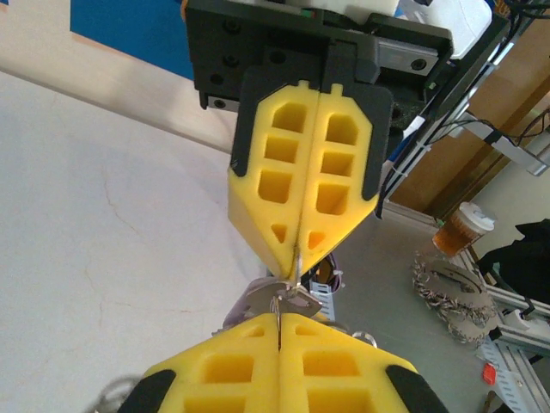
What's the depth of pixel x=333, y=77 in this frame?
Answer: I'd say 4.5 inches.
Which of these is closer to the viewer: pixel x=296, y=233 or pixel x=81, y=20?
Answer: Pixel x=296, y=233 is nearer.
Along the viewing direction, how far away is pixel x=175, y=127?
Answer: Roughly 31.6 inches from the viewpoint.
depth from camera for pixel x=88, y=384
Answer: Somewhere near 14.7 inches.
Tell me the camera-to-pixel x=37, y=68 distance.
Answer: I'd say 28.4 inches.
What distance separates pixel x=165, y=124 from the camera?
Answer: That's 31.3 inches.
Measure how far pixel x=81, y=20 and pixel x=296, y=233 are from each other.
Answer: Straight line: 30.6 inches.
